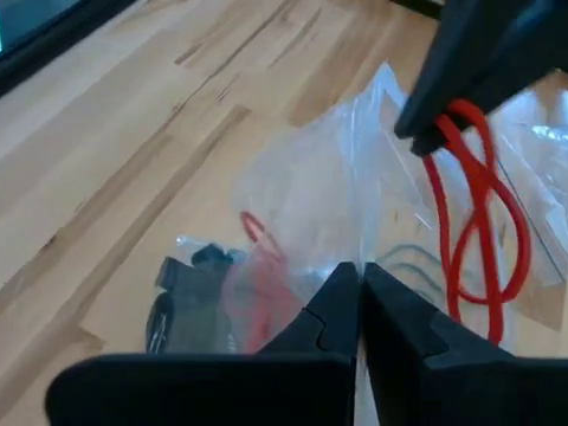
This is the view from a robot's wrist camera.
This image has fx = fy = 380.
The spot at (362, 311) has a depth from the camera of 8.4 cm.
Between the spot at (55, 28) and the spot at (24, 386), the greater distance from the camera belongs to the spot at (55, 28).
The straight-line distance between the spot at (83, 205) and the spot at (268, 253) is 15.5 cm.
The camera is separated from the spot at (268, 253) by 31.1 cm.
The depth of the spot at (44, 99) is 37.4 cm.
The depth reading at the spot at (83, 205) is 32.2 cm.
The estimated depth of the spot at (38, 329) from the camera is 27.2 cm.
